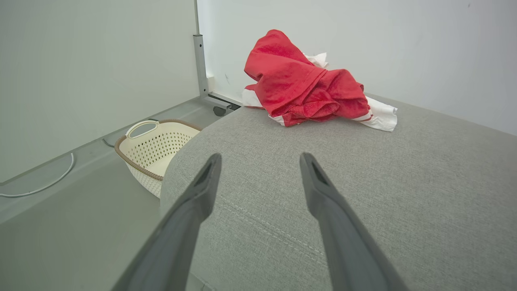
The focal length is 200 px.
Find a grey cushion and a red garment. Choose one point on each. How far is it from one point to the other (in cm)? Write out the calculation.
Grey cushion: at (424, 177), depth ~ 24.2 cm
Red garment: at (304, 92), depth ~ 30.6 cm
Offset across the image ~ 18.8 cm
Depth offset = 30.6 - 24.2 = 6.4 cm
Straight-line distance = sqrt(offset across the image**2 + depth offset**2) = sqrt(18.8**2 + 6.4**2) = 19.9 cm
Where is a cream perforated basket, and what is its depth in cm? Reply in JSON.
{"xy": [148, 150], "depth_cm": 68.1}
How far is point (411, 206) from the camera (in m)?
0.22
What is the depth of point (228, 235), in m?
0.24
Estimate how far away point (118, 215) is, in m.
0.57
